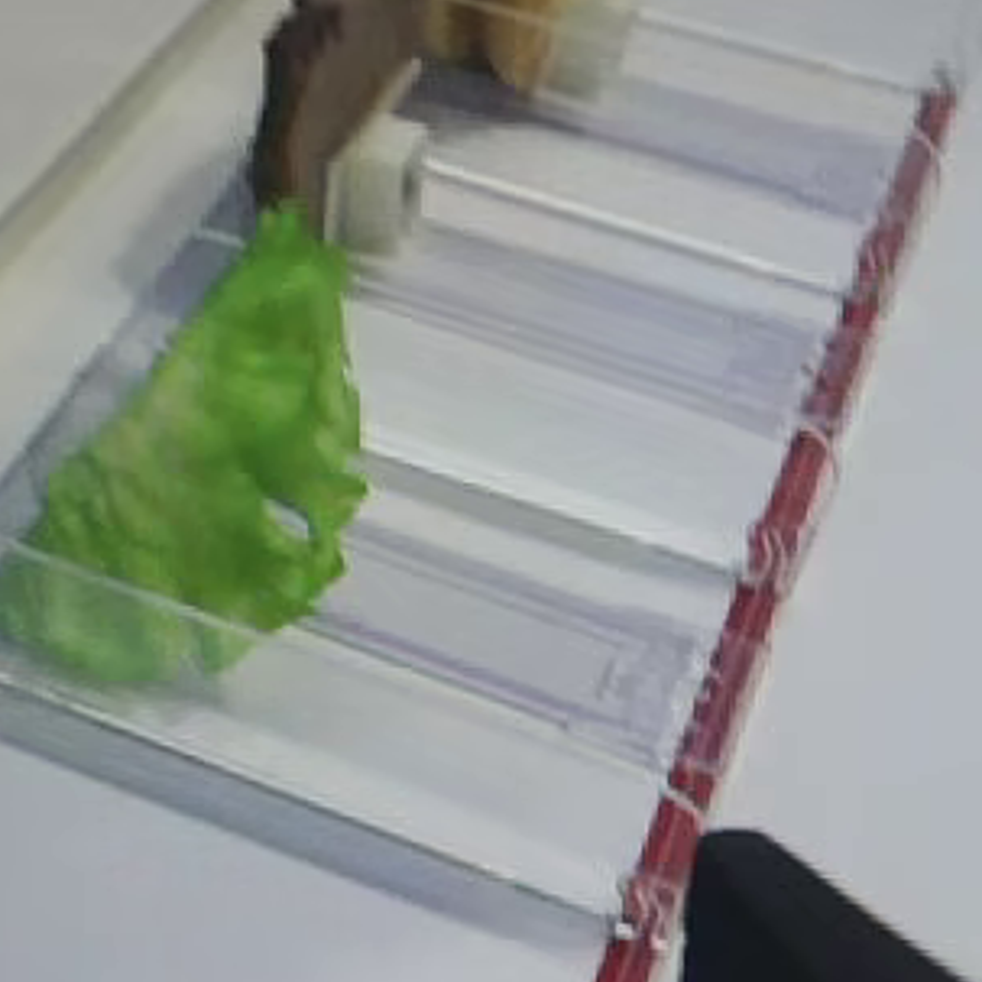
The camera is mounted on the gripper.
* **the lettuce leaf located at [218, 491] real width (cm):** 6.2
* **distance camera to the lettuce leaf located at [218, 491] (cm):** 33.4
